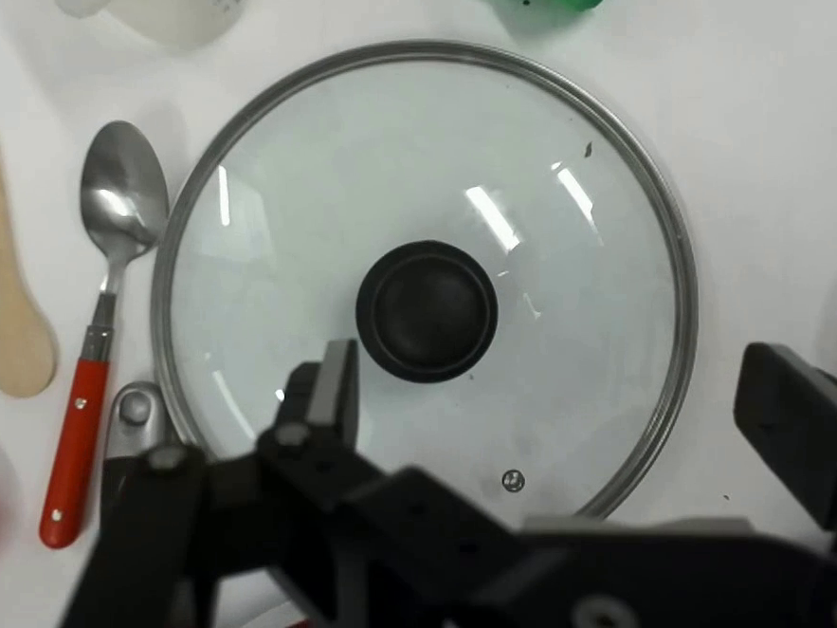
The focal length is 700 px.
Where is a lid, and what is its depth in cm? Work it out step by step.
Position in the image: (428, 213)
Edge pixels: (175, 211), (695, 329)
Size in the image = sqrt((695 - 175)^2 + (329 - 211)^2) = 533 px
Real size: about 25.2 cm
Distance = focal length * real size / size in the image = 700 * 25.2 / 533 = 33.1 cm
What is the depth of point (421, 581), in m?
0.083
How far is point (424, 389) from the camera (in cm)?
32.6
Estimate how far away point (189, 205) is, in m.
0.330
